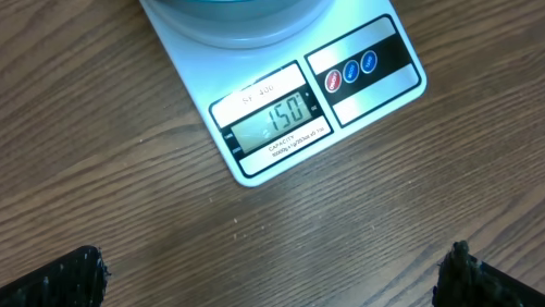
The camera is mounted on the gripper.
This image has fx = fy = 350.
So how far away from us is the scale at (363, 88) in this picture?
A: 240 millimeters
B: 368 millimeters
A: 240 millimeters
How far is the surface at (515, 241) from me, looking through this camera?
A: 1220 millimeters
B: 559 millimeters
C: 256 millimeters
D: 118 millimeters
C: 256 millimeters
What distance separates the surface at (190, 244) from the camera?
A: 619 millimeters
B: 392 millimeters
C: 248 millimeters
C: 248 millimeters
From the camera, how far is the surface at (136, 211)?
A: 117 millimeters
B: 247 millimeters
B: 247 millimeters
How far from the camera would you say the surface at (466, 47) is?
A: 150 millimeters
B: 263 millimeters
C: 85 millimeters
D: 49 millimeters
B: 263 millimeters
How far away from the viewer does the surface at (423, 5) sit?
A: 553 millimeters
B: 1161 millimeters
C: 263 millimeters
C: 263 millimeters
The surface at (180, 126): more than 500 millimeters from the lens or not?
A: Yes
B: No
B: No
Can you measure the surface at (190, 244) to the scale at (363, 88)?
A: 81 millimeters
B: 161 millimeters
B: 161 millimeters
